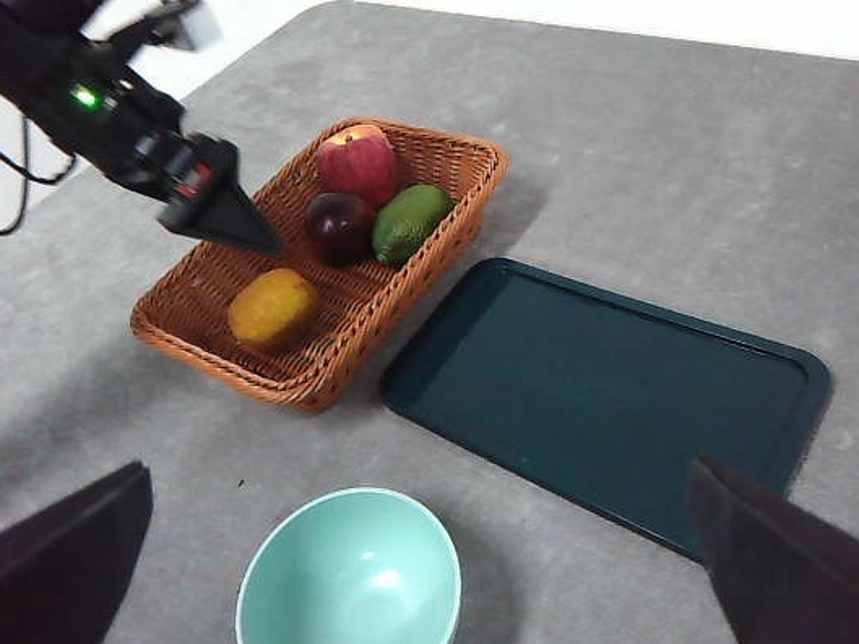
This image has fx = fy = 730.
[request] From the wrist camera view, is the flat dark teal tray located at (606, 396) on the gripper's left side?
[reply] no
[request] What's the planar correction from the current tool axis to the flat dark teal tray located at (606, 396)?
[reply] Aligning the claw with the flat dark teal tray located at (606, 396) in gripper coordinates takes 12.5cm to the right and 16.0cm down.
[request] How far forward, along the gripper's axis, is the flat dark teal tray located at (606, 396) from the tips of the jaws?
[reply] The along-axis distance from the fingertips to the flat dark teal tray located at (606, 396) works out to 32.9cm.
